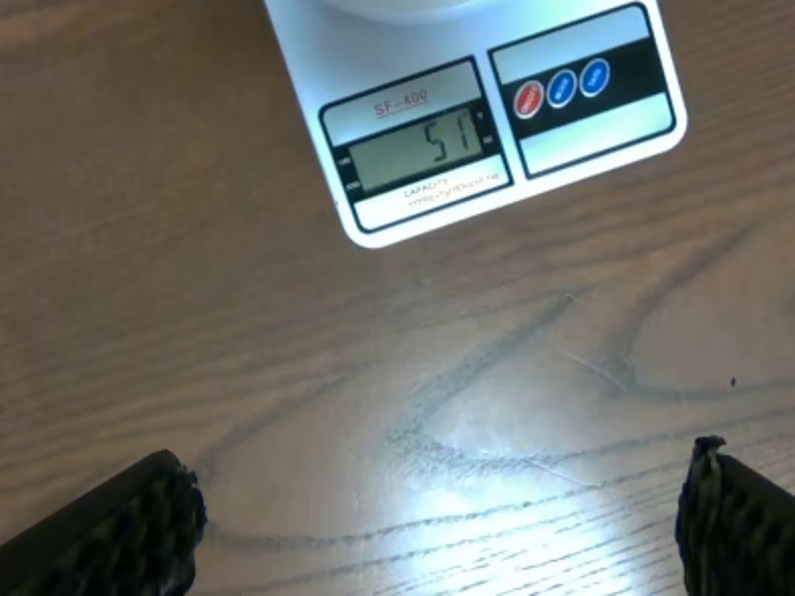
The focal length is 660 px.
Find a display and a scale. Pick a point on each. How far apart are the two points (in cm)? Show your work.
Display: at (425, 147), depth ≈ 26.9 cm
Scale: at (498, 97), depth ≈ 26.7 cm
Difference in the image plane ≈ 3.6 cm
Depth difference = 26.9 - 26.7 = 0.2 cm
Distance = √(difference in the image plane² + depth difference²) = √(3.6² + 0.2²) = 3.6 cm
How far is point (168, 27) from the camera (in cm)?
28.5
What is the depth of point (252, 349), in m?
0.290
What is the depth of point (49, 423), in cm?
29.0
